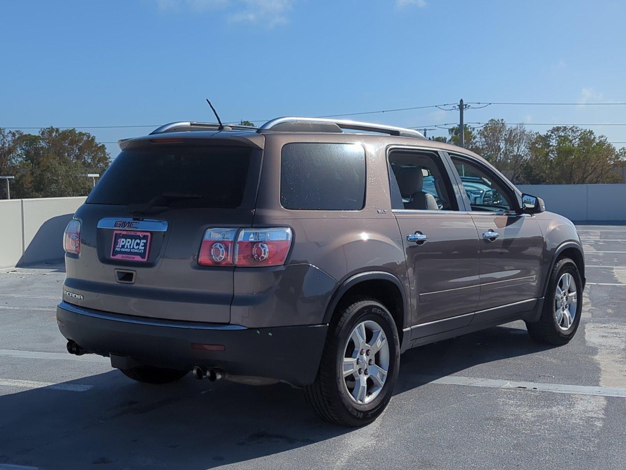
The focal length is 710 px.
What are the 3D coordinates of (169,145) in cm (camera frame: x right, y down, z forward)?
(-91, -57, 455)

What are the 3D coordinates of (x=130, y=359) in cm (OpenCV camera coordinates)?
(-113, 77, 441)

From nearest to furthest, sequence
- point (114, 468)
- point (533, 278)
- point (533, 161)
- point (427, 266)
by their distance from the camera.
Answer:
point (114, 468) → point (427, 266) → point (533, 278) → point (533, 161)

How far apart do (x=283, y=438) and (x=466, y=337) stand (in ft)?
11.1

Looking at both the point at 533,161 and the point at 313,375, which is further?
the point at 533,161

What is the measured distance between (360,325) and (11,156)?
71.6 meters

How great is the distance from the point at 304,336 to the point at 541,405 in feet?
6.24

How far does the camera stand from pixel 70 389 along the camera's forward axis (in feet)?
17.9

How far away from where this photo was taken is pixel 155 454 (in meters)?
4.11

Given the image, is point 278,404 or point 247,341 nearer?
point 247,341

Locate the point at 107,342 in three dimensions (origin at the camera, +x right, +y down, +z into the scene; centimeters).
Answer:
(-125, 65, 434)

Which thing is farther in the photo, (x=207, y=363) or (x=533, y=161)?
(x=533, y=161)

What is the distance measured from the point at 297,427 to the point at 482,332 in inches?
139

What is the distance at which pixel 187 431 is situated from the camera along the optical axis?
4.51 meters

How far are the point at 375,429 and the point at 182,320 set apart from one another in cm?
144

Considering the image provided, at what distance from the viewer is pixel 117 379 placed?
18.8 feet

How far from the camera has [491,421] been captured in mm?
4617

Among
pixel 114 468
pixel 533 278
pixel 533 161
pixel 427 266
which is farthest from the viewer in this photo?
pixel 533 161

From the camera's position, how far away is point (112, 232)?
4.42 meters

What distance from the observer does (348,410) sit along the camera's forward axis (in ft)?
14.5

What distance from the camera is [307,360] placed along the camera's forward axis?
4156 mm

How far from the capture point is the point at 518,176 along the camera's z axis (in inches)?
2825

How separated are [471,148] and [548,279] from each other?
7191cm
